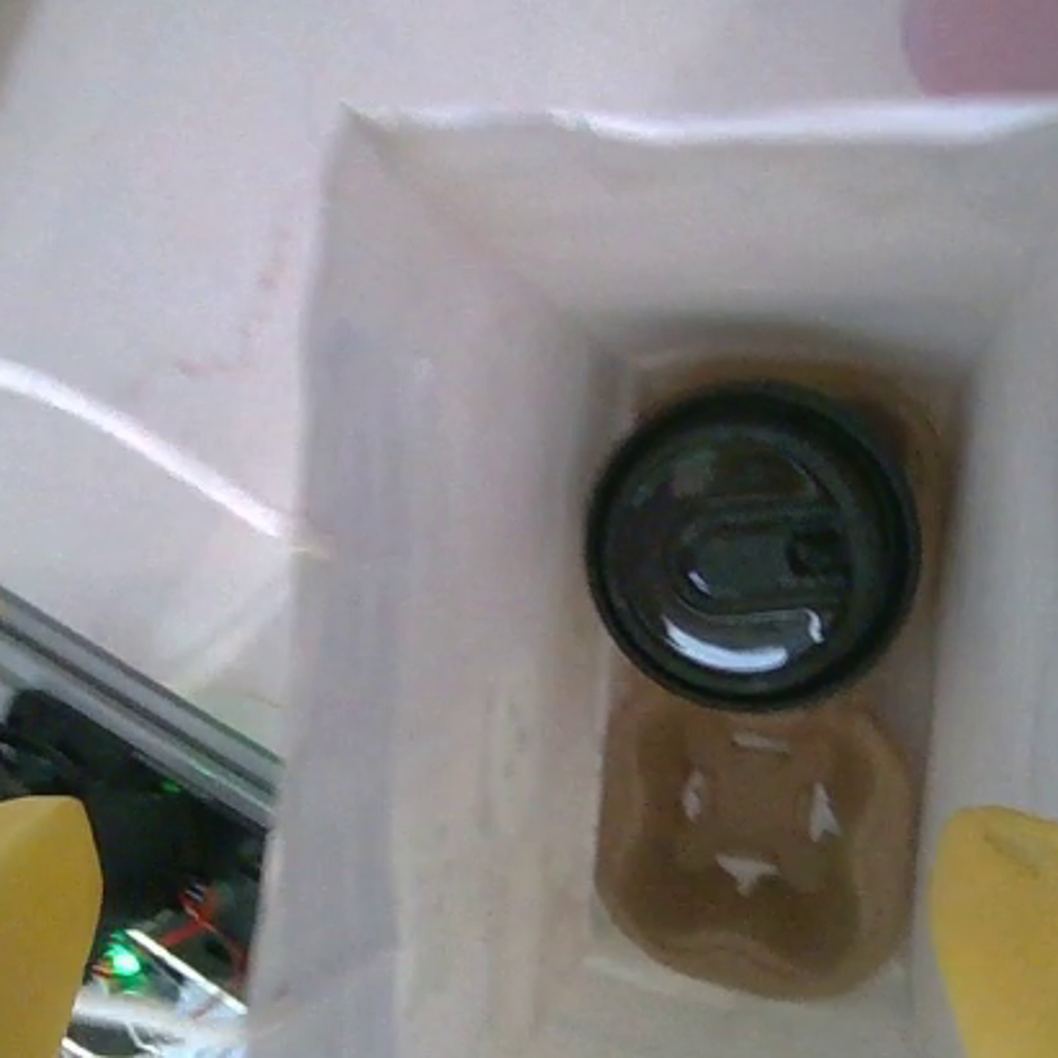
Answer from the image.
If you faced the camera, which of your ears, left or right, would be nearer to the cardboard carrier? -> Left
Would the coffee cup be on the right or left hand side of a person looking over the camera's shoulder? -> Right
